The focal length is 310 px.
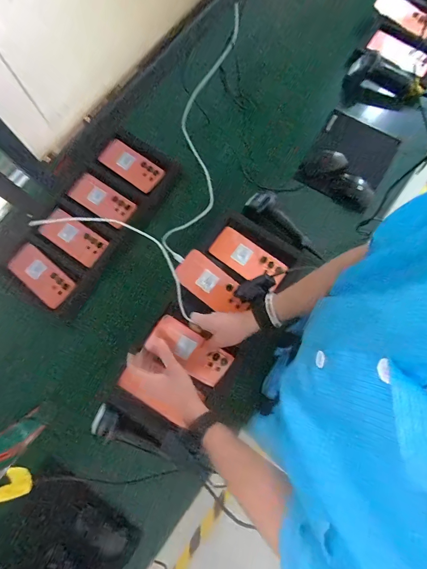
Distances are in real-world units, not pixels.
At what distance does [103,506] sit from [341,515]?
58.3 centimetres

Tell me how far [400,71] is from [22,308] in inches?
44.31

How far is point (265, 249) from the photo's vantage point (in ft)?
2.291

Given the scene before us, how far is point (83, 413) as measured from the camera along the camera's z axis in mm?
689

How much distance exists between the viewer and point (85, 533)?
608 millimetres

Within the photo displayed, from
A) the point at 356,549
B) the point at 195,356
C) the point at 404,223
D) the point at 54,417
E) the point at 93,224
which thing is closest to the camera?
the point at 356,549

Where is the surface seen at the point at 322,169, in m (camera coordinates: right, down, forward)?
(0.266, -0.281, 0.748)

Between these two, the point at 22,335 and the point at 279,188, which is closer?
the point at 22,335

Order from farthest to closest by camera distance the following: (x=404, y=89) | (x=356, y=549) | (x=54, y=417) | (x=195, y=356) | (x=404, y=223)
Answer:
(x=404, y=89) → (x=54, y=417) → (x=195, y=356) → (x=404, y=223) → (x=356, y=549)

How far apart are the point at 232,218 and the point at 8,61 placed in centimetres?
51.3

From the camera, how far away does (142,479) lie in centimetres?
67.1

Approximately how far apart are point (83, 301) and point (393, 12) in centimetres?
115.7

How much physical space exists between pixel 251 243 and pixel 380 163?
502mm

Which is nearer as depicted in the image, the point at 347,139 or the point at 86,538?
the point at 86,538

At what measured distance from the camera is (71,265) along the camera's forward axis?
0.722 meters

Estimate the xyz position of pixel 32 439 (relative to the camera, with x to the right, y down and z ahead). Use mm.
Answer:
(-367, 316, 624)

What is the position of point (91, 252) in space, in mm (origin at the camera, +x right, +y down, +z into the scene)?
(-288, -75, 726)

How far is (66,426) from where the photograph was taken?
666mm

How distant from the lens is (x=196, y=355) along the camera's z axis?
0.597 m

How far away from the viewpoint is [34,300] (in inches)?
27.29

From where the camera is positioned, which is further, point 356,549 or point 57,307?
point 57,307

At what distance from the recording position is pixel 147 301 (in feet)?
2.510

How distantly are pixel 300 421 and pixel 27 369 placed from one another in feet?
1.936
